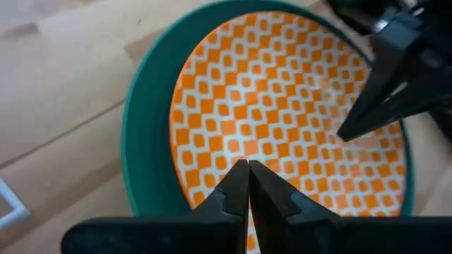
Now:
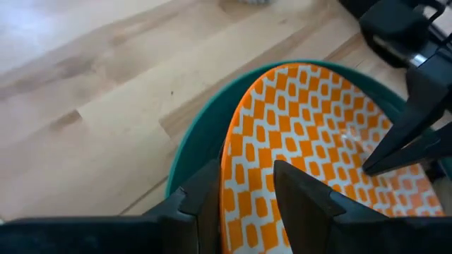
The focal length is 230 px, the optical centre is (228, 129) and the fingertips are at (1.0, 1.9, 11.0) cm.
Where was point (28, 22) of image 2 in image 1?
out of view
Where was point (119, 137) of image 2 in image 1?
[79, 56]
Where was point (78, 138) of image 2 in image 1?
[34, 51]
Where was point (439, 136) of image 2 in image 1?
[402, 98]
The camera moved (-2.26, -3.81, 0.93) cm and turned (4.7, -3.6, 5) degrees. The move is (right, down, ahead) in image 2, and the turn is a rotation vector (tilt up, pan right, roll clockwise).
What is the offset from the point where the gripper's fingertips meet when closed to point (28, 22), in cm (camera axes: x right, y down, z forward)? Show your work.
In image 1: out of view, so can't triangulate
Depth ≈ 18.7 cm
Right of the camera ≈ -16.5 cm
Down from the camera ≈ -8.8 cm
Offset = (right, down, depth) - fingertips = (-16.5, -8.8, 18.7) - (1.0, 1.9, 11.0) = (-17.5, -10.7, 7.7) cm
If I closed now, would that point be between the fingertips? no
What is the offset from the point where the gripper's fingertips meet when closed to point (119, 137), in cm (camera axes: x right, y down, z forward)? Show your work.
In image 1: (79, 56)
Lens distortion: small
With the camera's turn undone = (79, 56) rotated by (-4.7, 3.6, -5) degrees = (97, 90)
Shift in y = 90 - 137 = -47 px
Pixels from centre = 90 - 129 = -39 px
Depth = (focal length · move down - pixels from centre · move ahead) / shift = (230 · (-3.81) - (-39) · 0.93) / (-47) = (-876.3 - (-36.27)) / (-47) = -840.03 / (-47) = 17.9 cm
Right of the camera = (x - centre x) · depth / focal length = (119 - 228) · 17.9 / 230 = -8.5 cm
Down from the camera = (y - centre y) · depth / focal length = (137 - 129) · 17.9 / 230 = 0.6 cm
Offset = (right, down, depth) - fingertips = (-8.5, 0.6, 17.9) - (1.0, 1.9, 11.0) = (-9.5, -1.3, 6.9) cm
If I closed now, would that point be between the fingertips? no
